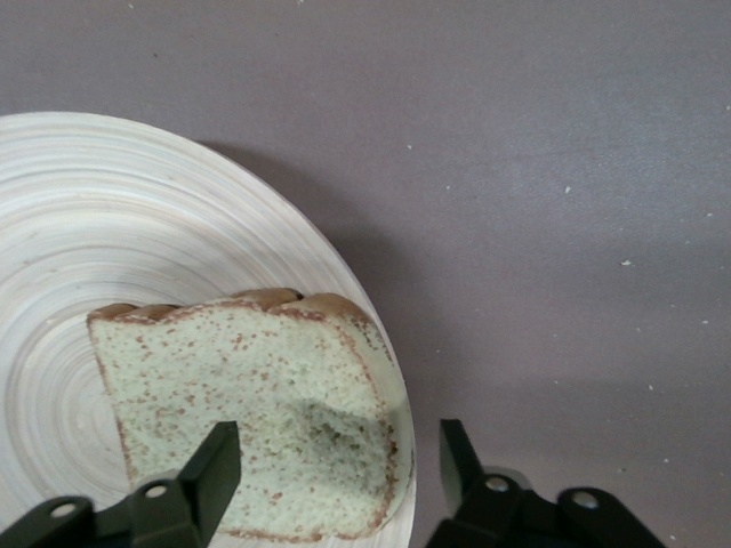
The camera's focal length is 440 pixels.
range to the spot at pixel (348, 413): 17.1 cm
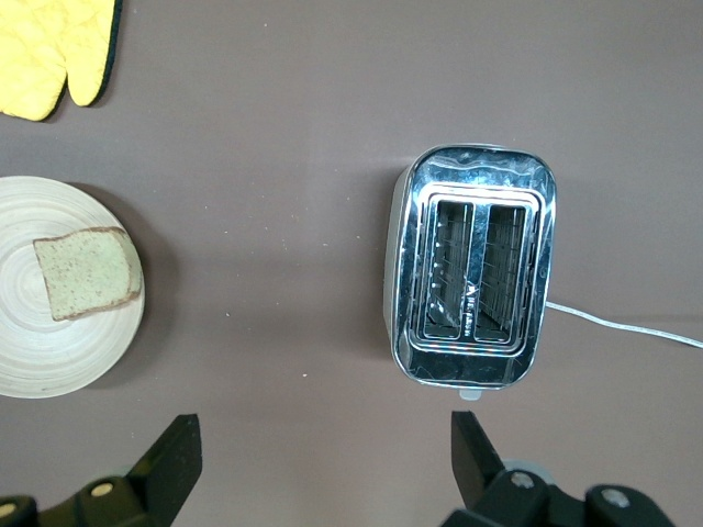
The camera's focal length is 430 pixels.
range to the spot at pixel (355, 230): 59.9 cm
